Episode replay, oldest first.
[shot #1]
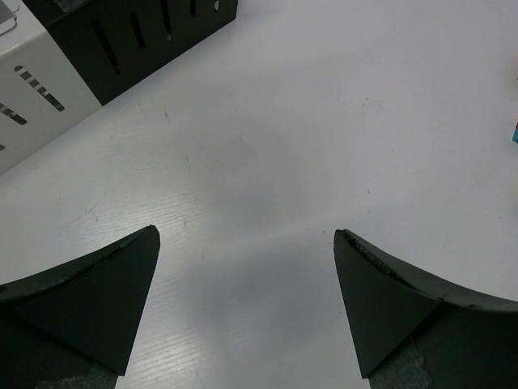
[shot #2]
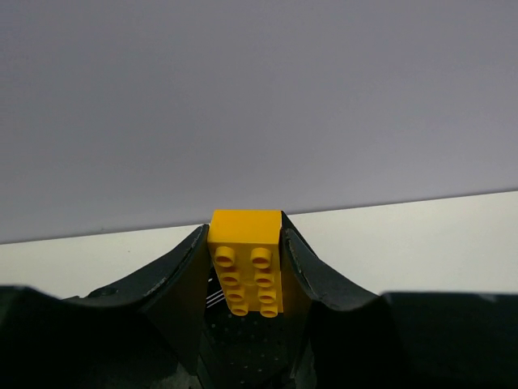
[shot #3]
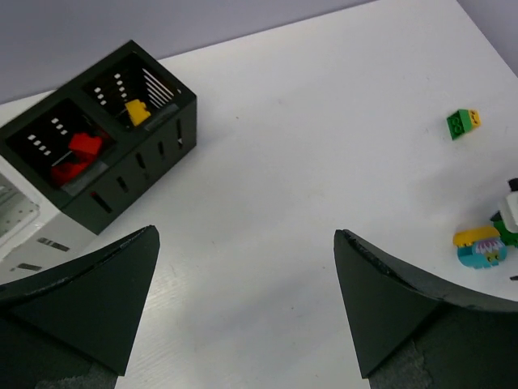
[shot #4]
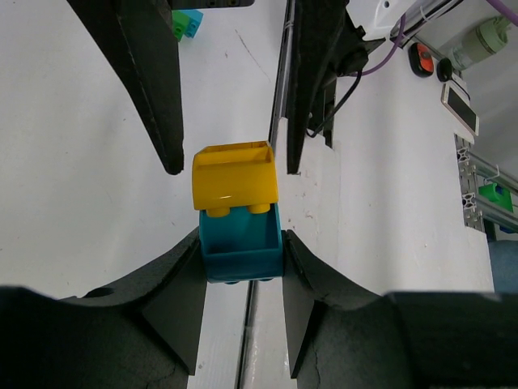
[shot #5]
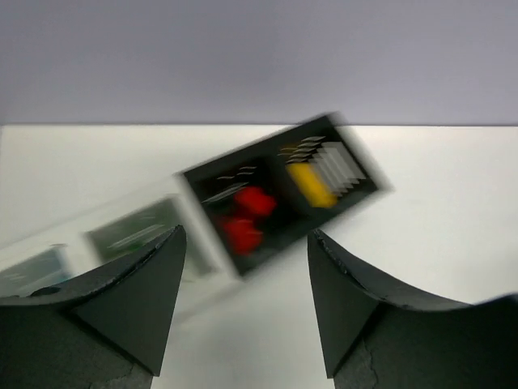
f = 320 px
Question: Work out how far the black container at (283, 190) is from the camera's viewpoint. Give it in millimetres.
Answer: 312

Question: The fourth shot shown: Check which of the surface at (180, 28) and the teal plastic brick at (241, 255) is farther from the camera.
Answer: surface at (180, 28)

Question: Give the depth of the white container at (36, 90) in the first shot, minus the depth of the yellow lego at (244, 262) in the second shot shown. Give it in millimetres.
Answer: 116

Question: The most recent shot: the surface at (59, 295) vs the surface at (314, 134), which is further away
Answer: surface at (314, 134)

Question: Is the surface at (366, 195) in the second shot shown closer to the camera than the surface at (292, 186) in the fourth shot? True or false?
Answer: true

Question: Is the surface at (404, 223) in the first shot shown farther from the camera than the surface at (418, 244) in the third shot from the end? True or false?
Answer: false

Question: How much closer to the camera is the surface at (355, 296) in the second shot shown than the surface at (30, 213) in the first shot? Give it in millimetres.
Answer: 242

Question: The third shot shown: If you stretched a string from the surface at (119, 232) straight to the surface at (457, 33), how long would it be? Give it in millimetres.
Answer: 777

